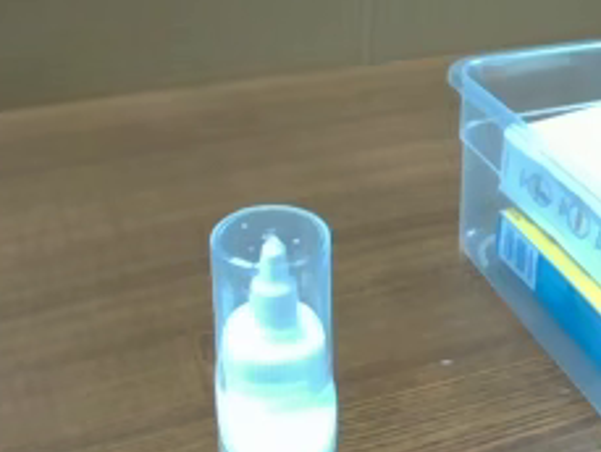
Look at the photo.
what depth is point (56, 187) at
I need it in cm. ~50.6cm
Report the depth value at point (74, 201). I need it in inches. ~19.5in
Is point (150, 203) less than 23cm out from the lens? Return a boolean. false
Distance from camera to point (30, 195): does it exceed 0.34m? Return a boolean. true
